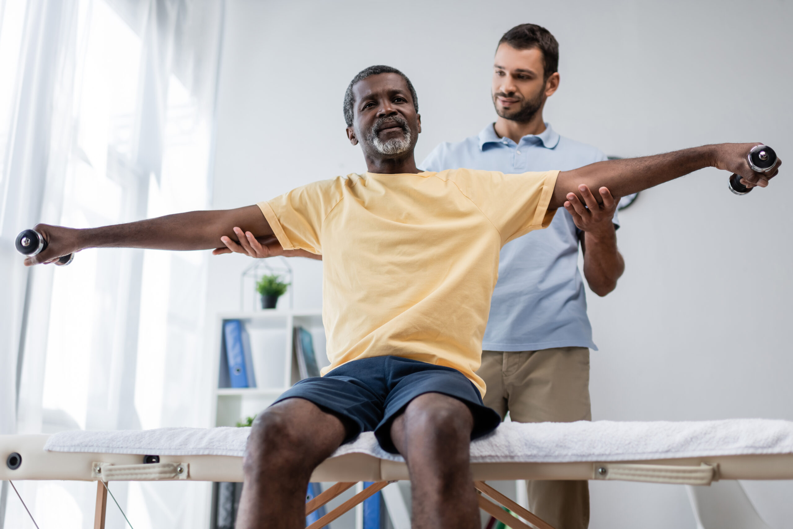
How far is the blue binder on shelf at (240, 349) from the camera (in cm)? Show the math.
Endpoints: (237, 319), (237, 388)
Actual size ≈ 27.2 cm
Size in pixels = 388 − 319 = 69 px
Focal length ≈ 640 px
Distance from the camera = focal length × actual size ÷ size in pixels = 640 × 27.2 ÷ 69 = 252.3 cm
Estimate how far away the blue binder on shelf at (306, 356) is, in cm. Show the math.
Endpoints: (298, 326), (310, 377)
Actual size ≈ 20.3 cm
Size in pixels = √((310 − 298)² + (377 − 326)²) = 52 px
Distance from the camera = focal length × actual size ÷ size in pixels = 640 × 20.3 ÷ 52 = 249.8 cm
